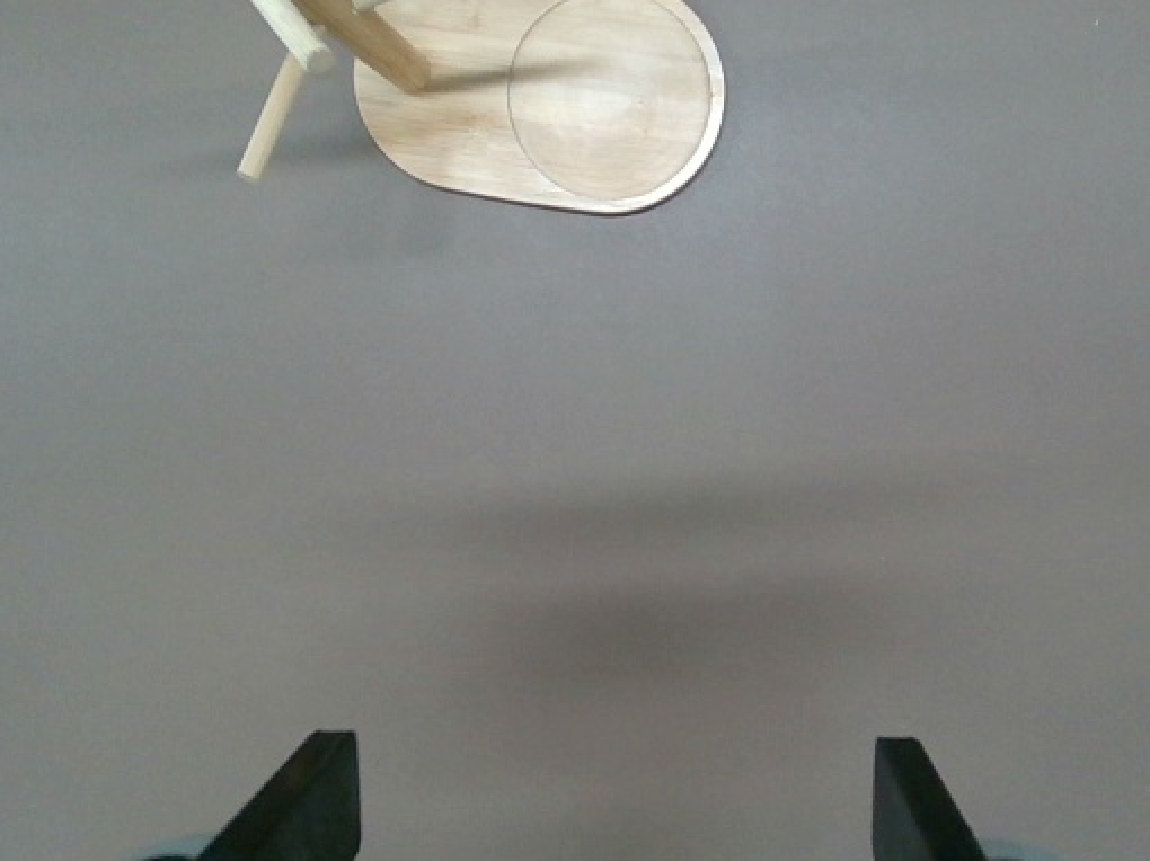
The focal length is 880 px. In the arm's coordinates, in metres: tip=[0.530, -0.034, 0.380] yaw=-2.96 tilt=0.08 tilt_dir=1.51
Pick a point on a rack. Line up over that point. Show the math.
Rack: pixel (555, 86)
Where the gripper would land: (670, 418)
Gap right in the picture ~ -0.063 m
Gap up in the picture ~ 0.199 m
Picture right, in the arm's axes = (cos(yaw), sin(yaw)) = (cos(-2.96), sin(-2.96)) = (-0.984, -0.181)
Picture up, in the arm's axes = (-sin(yaw), cos(yaw)) = (0.181, -0.984)
Move = gap right * picture right + gap up * picture up = -0.063 * (-0.984, -0.181) + 0.199 * (0.181, -0.984) = (0.098, -0.184) m
Goal = tip + move = (0.530, -0.034) + (0.098, -0.184) = (0.628, -0.218) m
Length of the move = sqrt(0.098**2 + (-0.184)**2) = 0.208 m
Lined up to begin with (within 0.02 m)? 0.208 >= 0.02, so no
